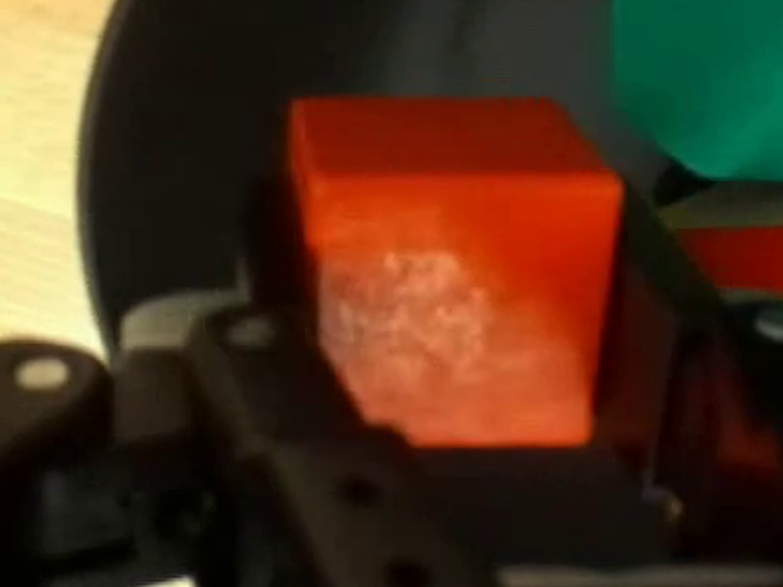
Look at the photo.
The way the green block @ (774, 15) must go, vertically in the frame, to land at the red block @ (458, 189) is down.
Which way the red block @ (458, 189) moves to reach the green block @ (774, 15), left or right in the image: right.
